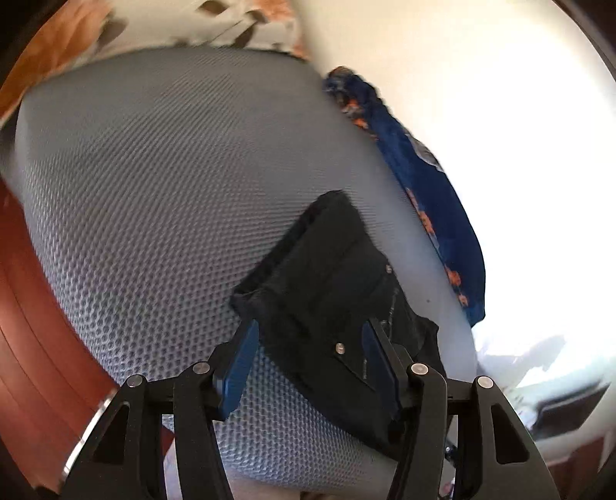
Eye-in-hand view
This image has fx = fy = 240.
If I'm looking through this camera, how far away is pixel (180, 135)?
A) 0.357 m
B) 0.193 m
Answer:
B) 0.193 m
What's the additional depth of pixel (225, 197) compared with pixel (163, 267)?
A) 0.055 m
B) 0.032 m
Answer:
A) 0.055 m
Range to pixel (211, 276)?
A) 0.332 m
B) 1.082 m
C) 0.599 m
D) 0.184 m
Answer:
D) 0.184 m
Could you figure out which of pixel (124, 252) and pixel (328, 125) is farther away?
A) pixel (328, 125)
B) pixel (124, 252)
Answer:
A) pixel (328, 125)
